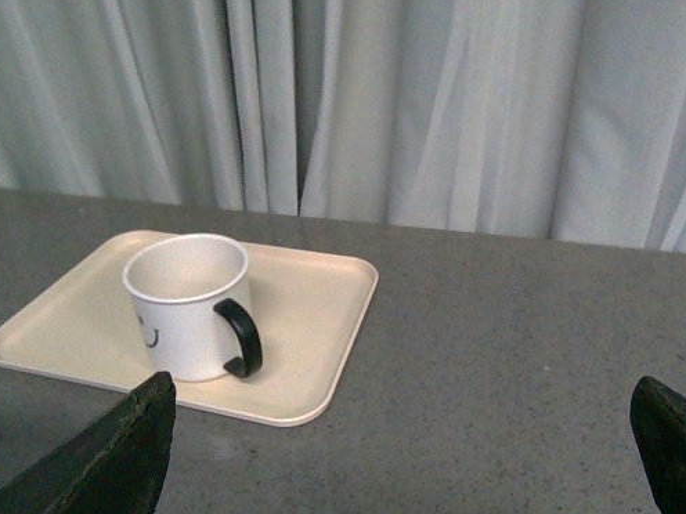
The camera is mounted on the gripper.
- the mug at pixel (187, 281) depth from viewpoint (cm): 48.0
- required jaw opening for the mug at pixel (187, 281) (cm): 8.4
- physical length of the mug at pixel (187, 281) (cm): 12.2
